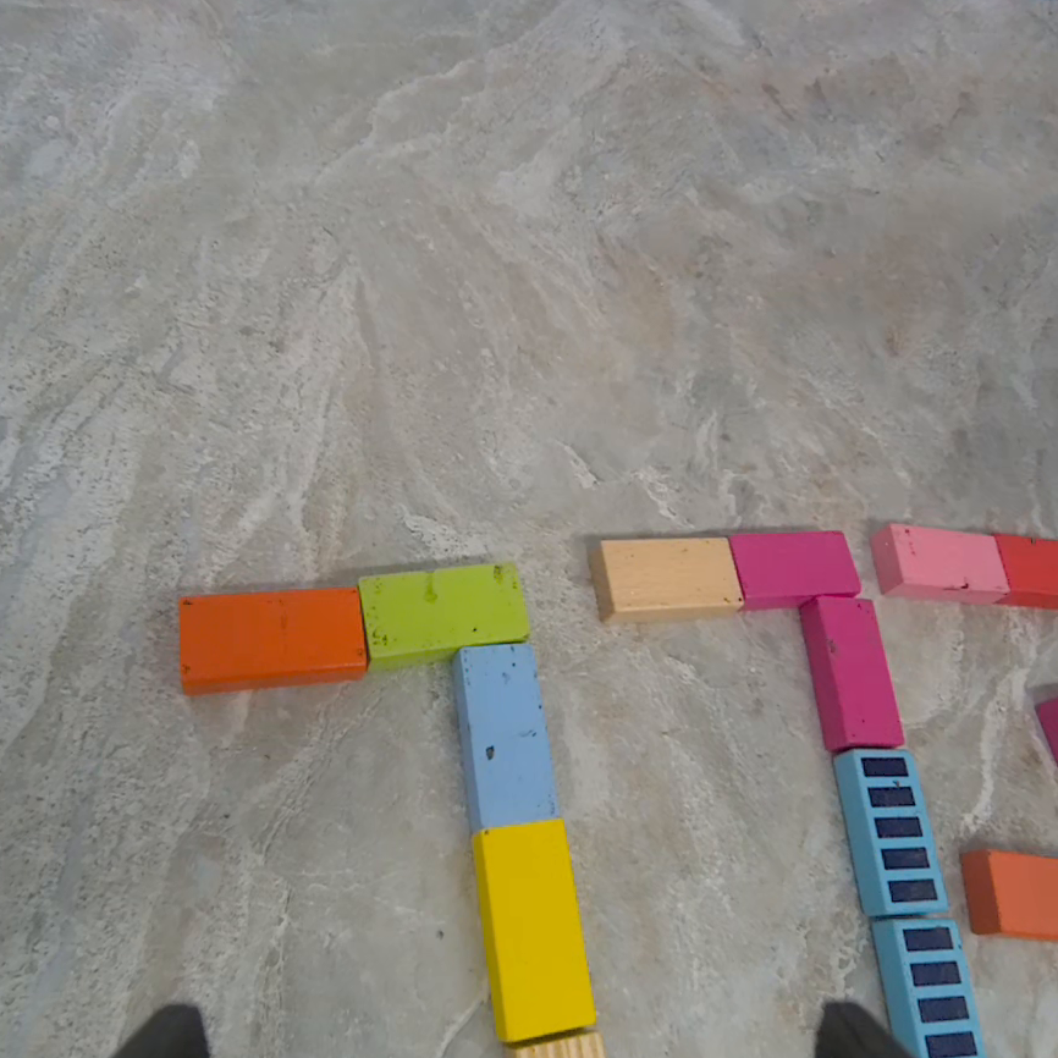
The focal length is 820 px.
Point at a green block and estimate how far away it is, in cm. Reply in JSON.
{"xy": [430, 613], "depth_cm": 29.9}
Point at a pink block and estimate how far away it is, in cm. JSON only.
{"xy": [838, 620], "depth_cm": 34.8}
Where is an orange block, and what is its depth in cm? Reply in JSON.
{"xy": [259, 639], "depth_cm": 28.0}
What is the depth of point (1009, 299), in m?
0.49
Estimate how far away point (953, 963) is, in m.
0.30
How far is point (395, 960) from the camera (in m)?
0.27
